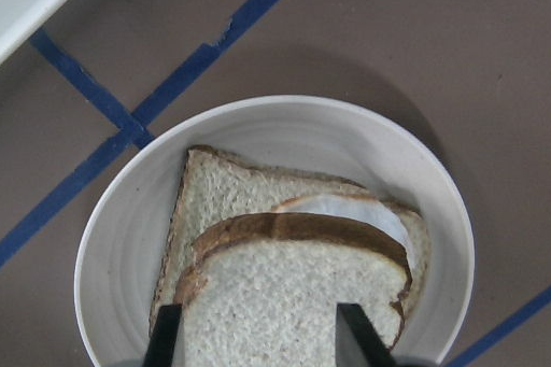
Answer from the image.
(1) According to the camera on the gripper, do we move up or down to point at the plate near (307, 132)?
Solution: Up
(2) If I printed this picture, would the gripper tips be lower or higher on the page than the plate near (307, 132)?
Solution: Lower
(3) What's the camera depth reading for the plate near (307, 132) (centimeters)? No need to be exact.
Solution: 25 centimetres
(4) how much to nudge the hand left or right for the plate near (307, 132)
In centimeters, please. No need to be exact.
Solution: 3 centimetres to the right
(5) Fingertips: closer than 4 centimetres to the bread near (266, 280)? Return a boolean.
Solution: False
